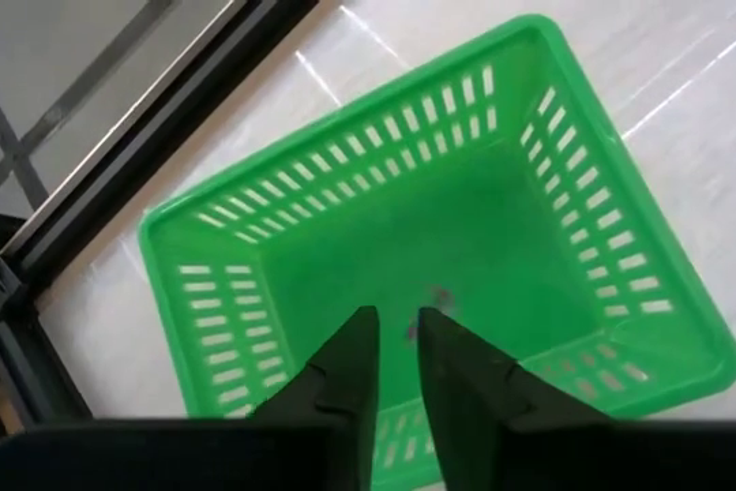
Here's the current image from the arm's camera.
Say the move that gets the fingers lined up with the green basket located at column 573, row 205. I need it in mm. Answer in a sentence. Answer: Pointing the fingers straight at the green basket located at column 573, row 205 calls for a shift of 62 millimetres right and 19 millimetres up.
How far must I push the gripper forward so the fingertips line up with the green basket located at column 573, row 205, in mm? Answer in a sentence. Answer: Along where the gripper points, the separation between its tips and the green basket located at column 573, row 205 is 48 millimetres.
